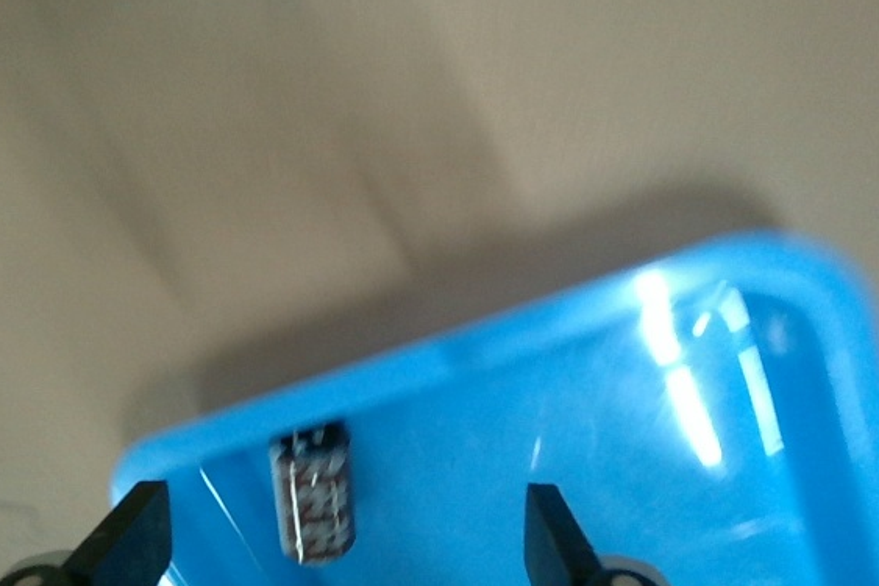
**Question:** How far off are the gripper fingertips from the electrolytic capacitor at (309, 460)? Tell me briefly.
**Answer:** roughly 5.3 centimetres

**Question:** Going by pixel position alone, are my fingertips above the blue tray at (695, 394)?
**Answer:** No.

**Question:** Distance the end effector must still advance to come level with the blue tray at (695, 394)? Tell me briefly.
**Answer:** 4.6 centimetres more.

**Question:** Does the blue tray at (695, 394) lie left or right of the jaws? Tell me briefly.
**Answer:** Right.

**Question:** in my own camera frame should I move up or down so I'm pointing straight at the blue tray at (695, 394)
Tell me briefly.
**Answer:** Needs to go up.

